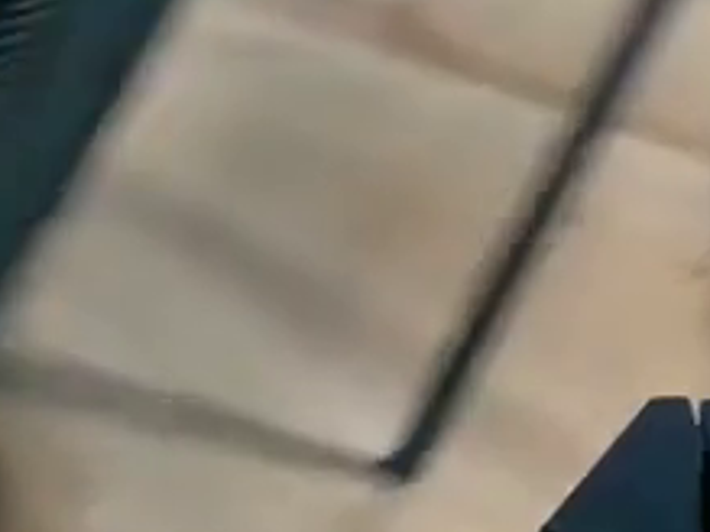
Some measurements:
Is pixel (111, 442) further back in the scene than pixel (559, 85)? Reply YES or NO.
YES

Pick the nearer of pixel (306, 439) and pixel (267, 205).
pixel (306, 439)

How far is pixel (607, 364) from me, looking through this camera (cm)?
30.2

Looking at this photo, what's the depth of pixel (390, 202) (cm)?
40.1

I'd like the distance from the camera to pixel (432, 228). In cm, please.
37.9

